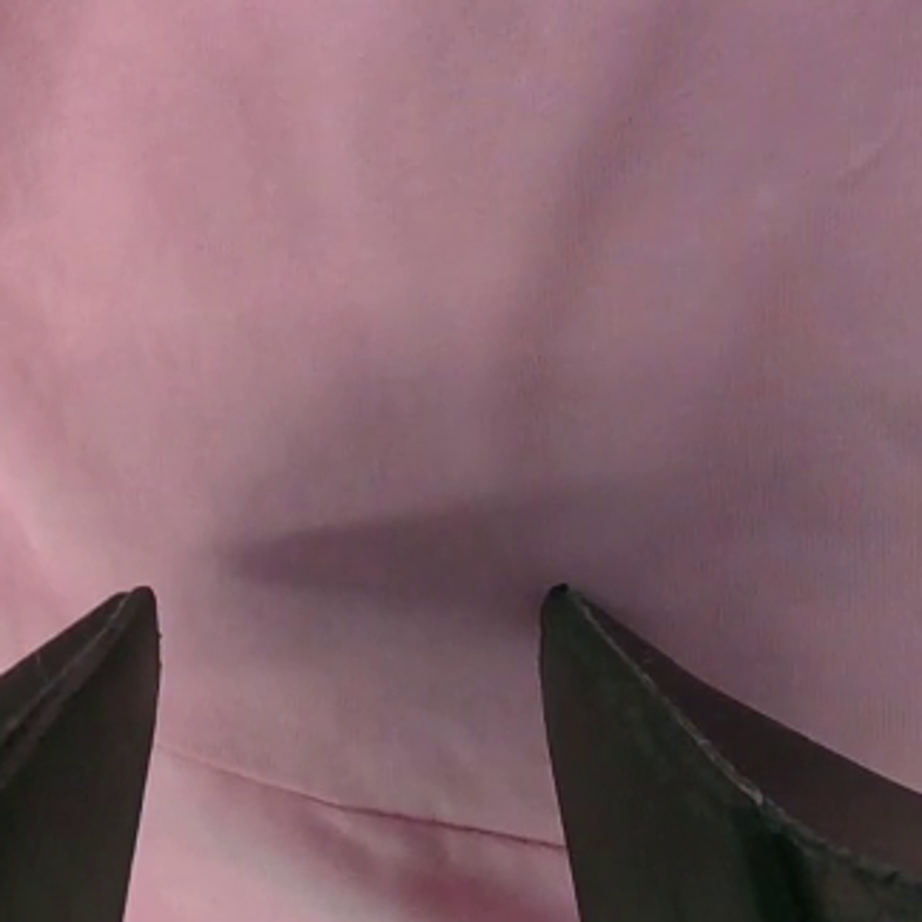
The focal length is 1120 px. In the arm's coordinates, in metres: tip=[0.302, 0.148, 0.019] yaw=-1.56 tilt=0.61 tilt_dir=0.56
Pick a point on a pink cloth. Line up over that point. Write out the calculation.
Pink cloth: pixel (345, 220)
Spot straight below the gripper: (383, 577)
Offset right in the picture ≈ -0.005 m
Offset up in the picture ≈ 0.050 m
Picture right, in the arm's axes = (cos(yaw), sin(yaw)) = (cos(-1.56), sin(-1.56)) = (0.011, -1.000)
Picture up, in the arm's axes = (-sin(yaw), cos(yaw)) = (1.000, 0.011)
Move = offset right × picture right + offset up × picture up = -0.005 × (0.011, -1.000) + 0.050 × (1.000, 0.011) = (0.050, 0.006) m
New position = tip + move = (0.302, 0.148) + (0.050, 0.006) = (0.352, 0.154) m
Length of the move = √(0.050² + 0.006²) = 0.050 m
Lined up already (within 0.02 m)? 0.050 ≥ 0.02, so no
